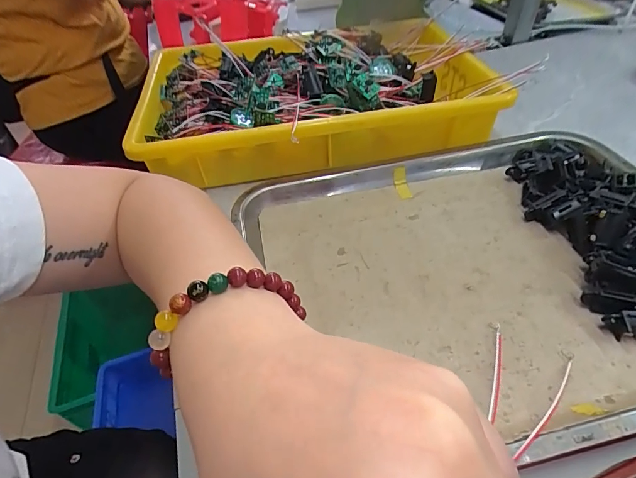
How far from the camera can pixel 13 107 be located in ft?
2.730

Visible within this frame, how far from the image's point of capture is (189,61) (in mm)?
460

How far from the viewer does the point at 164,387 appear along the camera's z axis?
0.748 meters

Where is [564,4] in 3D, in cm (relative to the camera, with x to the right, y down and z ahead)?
(43.6, -41.5, 68.4)

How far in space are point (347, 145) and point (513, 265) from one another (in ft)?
0.592

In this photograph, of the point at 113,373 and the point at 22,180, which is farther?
the point at 113,373

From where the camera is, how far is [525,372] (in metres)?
0.238

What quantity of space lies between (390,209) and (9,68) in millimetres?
885

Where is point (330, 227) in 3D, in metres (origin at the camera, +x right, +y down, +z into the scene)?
(0.011, -0.010, 0.336)

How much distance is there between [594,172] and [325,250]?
0.781ft

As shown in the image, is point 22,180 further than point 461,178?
No

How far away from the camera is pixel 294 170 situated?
392 mm

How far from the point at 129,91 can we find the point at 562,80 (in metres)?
0.806

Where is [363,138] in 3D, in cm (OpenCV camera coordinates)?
(4.4, -9.6, 37.0)

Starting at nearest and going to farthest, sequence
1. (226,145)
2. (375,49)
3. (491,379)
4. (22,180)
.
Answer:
(22,180), (491,379), (226,145), (375,49)

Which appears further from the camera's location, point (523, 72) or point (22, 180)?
point (523, 72)

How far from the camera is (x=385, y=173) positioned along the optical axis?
0.363 m

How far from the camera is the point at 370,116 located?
0.354 m

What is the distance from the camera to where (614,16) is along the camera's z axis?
65.7 cm

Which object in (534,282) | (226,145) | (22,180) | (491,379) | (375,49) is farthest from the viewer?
(375,49)

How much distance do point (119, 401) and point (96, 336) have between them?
0.353 meters

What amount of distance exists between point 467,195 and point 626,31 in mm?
507

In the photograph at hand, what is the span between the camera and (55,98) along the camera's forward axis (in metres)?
0.808
